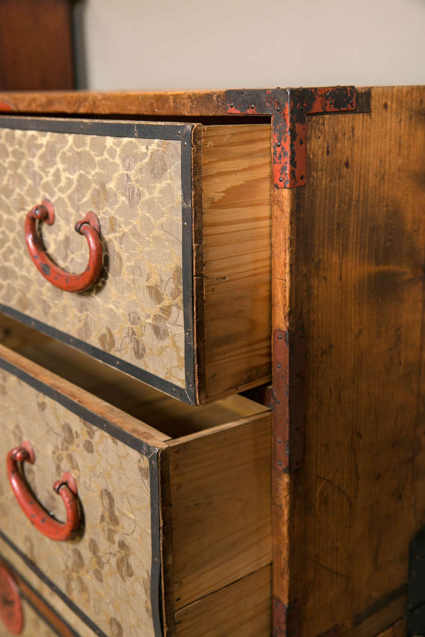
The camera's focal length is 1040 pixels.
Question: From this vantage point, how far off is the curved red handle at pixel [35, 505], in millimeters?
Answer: Roughly 853 millimeters

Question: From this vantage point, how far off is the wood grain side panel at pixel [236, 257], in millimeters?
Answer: Roughly 695 millimeters

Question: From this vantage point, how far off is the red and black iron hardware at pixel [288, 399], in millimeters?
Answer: Roughly 729 millimeters

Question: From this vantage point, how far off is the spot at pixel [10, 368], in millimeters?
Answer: Roughly 872 millimeters

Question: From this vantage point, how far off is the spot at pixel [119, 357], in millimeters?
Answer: Roughly 769 millimeters

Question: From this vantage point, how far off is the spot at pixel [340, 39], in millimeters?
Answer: Roughly 969 millimeters

